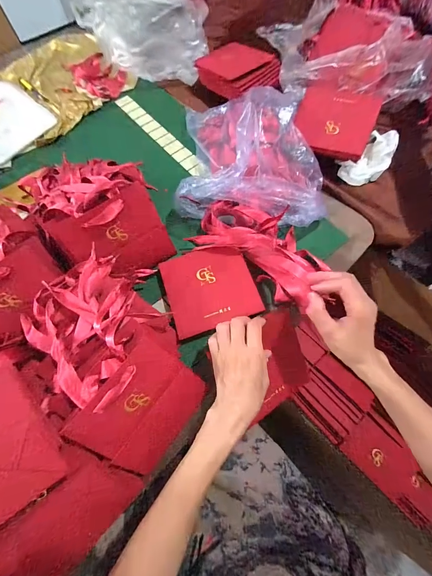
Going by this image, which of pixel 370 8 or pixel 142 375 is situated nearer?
pixel 142 375

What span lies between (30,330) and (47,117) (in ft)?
1.797

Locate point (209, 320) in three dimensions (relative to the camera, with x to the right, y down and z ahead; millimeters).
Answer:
(-11, 50, 423)

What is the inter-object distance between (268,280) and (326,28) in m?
0.677

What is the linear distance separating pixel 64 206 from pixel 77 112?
15.91 inches

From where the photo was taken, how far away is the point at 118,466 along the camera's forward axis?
1.131 feet

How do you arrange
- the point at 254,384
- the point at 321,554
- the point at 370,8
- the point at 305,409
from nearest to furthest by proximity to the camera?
the point at 254,384 → the point at 321,554 → the point at 305,409 → the point at 370,8

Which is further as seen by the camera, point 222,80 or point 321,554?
point 222,80

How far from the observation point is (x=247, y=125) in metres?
0.488

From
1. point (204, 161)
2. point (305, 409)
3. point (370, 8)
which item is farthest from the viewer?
point (370, 8)

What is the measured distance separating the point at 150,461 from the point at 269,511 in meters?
0.210

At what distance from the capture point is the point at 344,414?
0.599 m

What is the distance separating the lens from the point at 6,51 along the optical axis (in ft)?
5.070

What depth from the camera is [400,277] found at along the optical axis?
1.957 ft

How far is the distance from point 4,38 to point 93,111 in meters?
1.563

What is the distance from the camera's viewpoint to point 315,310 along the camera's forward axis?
0.356 m

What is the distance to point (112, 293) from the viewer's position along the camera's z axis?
1.256 feet

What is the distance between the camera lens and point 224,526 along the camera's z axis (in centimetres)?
44.6

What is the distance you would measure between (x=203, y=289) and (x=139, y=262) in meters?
0.118

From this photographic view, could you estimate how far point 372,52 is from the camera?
1.736ft

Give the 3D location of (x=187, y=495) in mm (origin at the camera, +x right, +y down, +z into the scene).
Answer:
(-31, 221, 291)

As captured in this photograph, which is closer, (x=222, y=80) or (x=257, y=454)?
(x=257, y=454)

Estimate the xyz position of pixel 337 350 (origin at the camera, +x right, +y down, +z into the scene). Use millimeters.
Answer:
(159, 81, 354)
